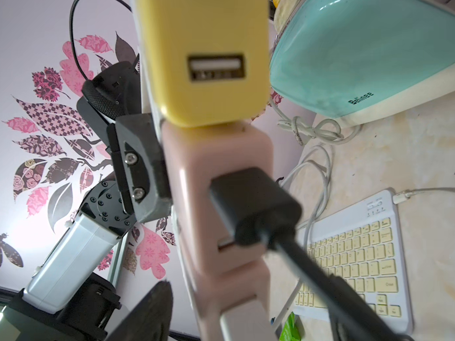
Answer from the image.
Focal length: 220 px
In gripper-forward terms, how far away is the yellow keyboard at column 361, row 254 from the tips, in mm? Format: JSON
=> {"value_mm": 159}
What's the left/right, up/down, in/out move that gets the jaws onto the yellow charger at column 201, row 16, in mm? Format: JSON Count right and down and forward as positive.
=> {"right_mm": -11, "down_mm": -94, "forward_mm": -6}
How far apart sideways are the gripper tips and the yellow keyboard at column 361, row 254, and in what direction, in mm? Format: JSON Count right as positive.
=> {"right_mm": 155}
